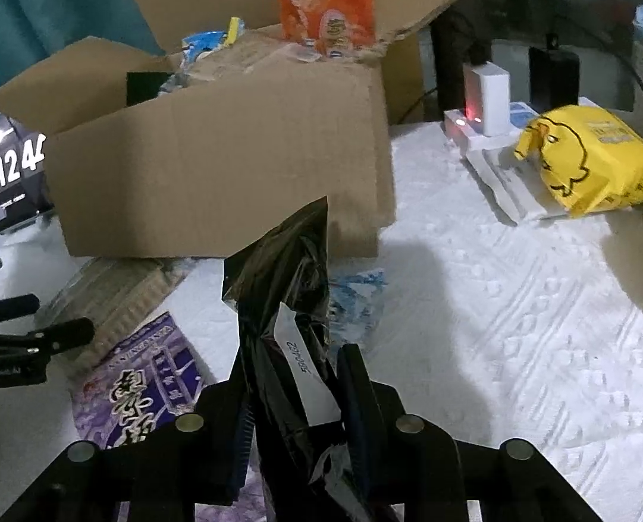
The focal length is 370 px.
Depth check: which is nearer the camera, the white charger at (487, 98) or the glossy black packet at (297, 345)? the glossy black packet
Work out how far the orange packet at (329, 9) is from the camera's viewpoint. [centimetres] about 30 centimeters
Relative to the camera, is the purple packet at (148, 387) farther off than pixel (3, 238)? no
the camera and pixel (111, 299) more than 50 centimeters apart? no
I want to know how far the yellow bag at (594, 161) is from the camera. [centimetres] about 17 centimeters
